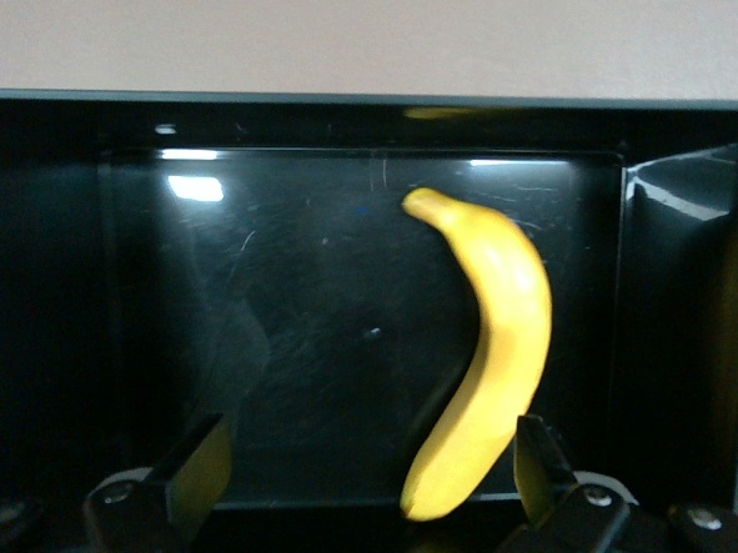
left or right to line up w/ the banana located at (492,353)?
Right.
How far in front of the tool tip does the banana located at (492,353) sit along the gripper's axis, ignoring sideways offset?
About 3.6 in.
